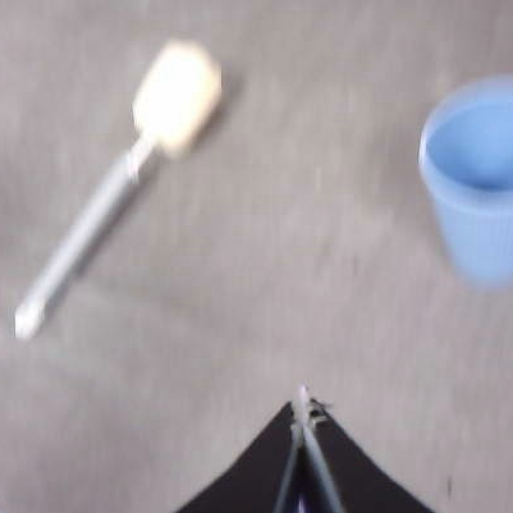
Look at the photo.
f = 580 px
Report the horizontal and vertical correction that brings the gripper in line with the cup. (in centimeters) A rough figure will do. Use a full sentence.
The in-plane displacement between the gripper axis and the cup amounts to 12 centimeters to the right and 4 centimeters up.

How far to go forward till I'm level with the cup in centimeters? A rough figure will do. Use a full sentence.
Depth-wise, along the approach, the cup lies in front of the fingers by 24 centimeters.

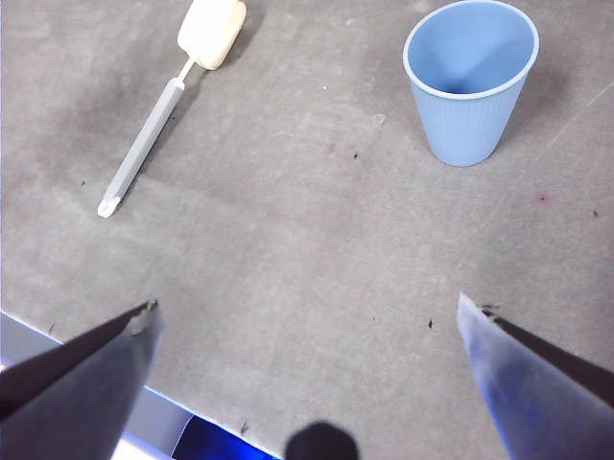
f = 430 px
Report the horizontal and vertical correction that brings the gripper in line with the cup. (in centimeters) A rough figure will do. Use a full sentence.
The in-plane displacement between the gripper axis and the cup amounts to 12 centimeters to the right and 8 centimeters up.

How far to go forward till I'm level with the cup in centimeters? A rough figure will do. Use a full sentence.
Depth-wise, along the approach, the cup lies in front of the fingers by 24 centimeters.

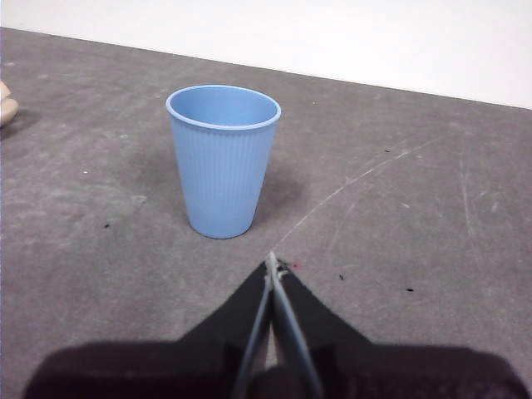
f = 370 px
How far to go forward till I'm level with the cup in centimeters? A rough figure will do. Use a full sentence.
Depth-wise, along the approach, the cup lies in front of the fingers by 14 centimeters.

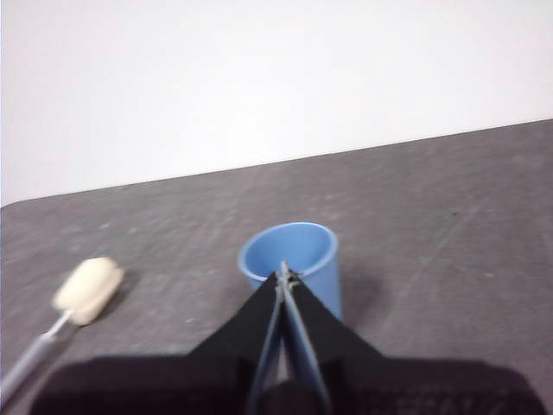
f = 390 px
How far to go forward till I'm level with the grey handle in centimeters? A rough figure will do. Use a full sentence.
Depth-wise, along the approach, the grey handle lies in front of the fingers by 21 centimeters.

